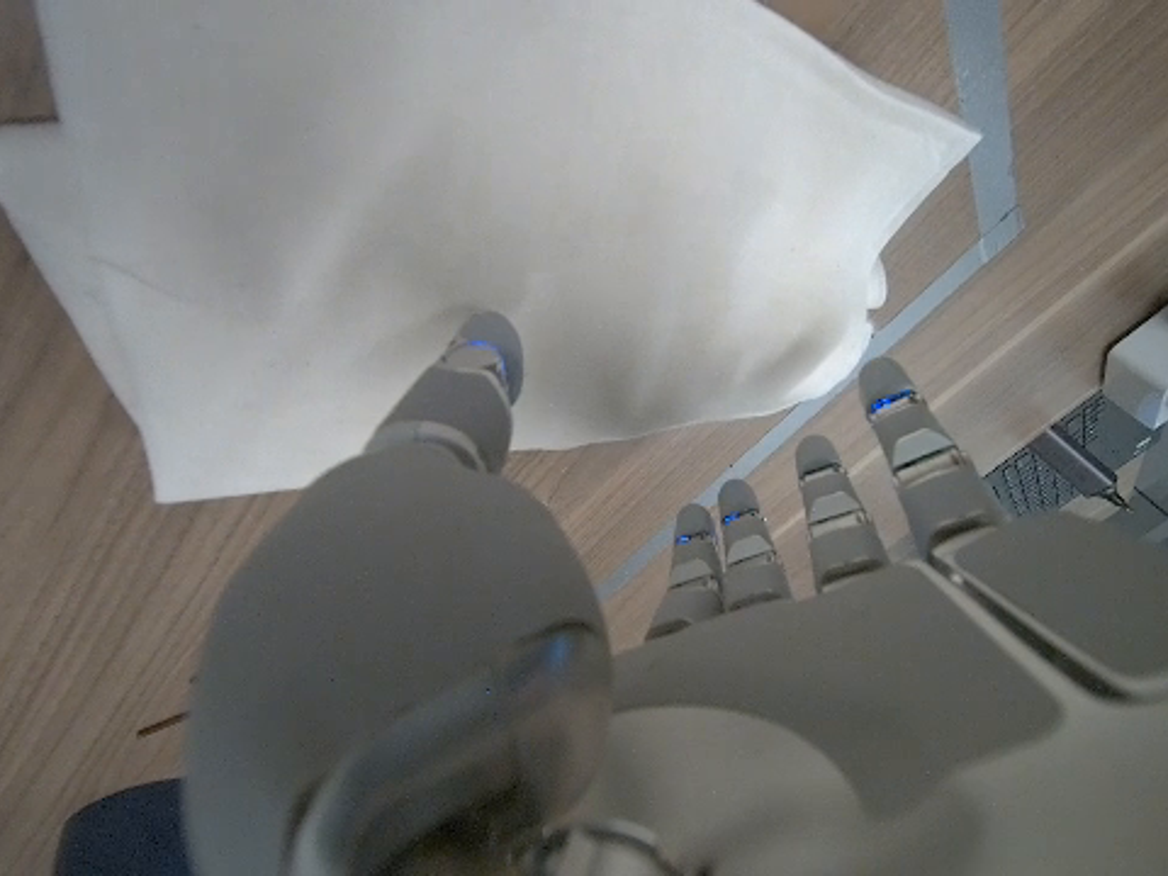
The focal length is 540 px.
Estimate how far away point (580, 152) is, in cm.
15.2
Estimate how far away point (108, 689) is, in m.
0.243
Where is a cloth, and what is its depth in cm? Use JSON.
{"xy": [329, 171], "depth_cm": 13.4}
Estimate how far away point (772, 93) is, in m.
0.156
